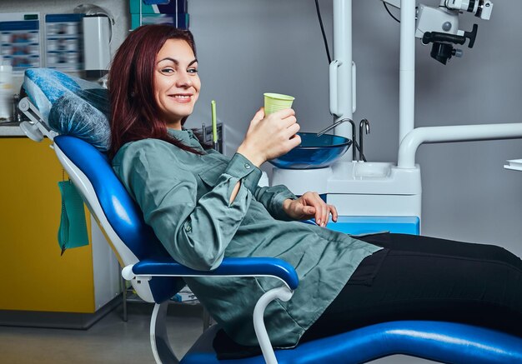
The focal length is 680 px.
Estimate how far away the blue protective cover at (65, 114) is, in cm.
146.4
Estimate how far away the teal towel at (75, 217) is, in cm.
158.0
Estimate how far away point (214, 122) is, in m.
1.891
